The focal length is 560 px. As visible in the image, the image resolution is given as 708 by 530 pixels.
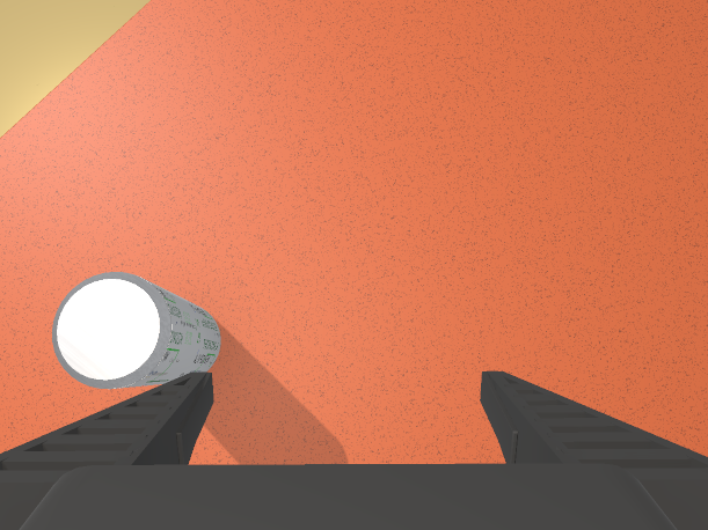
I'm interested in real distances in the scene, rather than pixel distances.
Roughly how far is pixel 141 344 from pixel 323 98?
0.244m

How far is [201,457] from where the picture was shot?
0.366 m

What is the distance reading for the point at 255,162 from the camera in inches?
15.97

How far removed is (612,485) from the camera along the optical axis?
82 mm

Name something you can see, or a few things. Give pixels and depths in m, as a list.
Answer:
- can (131, 333): 0.248 m

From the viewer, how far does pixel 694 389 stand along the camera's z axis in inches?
15.45

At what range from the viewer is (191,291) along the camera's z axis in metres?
0.386

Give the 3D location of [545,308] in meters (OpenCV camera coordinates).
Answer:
(0.136, 0.031, 0.397)

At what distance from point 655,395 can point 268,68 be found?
36.4cm

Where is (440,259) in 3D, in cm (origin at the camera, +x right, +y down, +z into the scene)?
(6.2, -0.4, 40.0)

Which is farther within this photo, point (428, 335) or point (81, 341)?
point (428, 335)

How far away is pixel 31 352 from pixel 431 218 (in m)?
0.290

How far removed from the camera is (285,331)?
0.384 m

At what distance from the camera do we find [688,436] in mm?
386

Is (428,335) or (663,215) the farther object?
(663,215)

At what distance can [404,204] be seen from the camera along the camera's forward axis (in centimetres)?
40.6

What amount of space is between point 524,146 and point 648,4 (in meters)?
0.163
